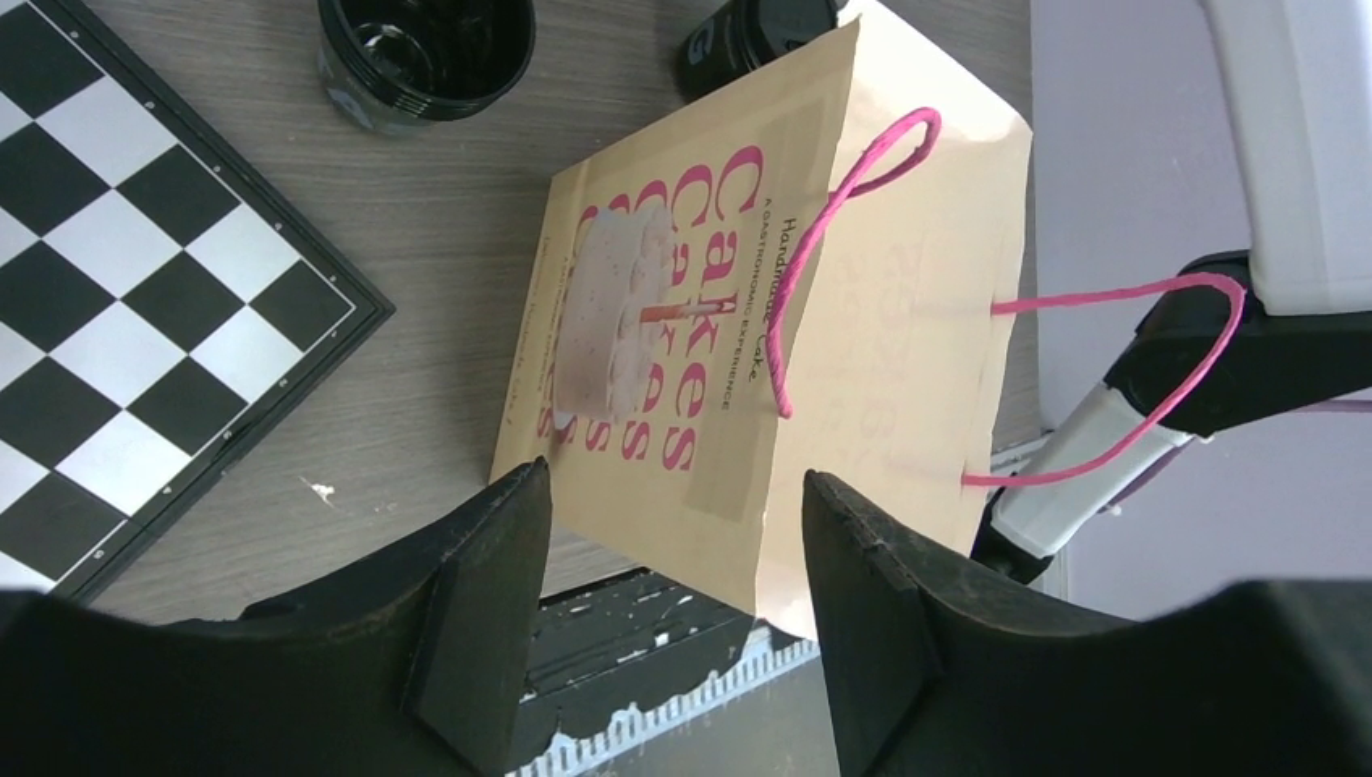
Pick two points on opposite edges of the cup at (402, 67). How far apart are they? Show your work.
Physical size ~ 10.1 cm
Edges: (319, 67), (526, 67)
Size in the image = 526 - 319 = 207 px
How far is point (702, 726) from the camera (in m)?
0.555
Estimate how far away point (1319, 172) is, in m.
0.293
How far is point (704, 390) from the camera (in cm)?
26.9
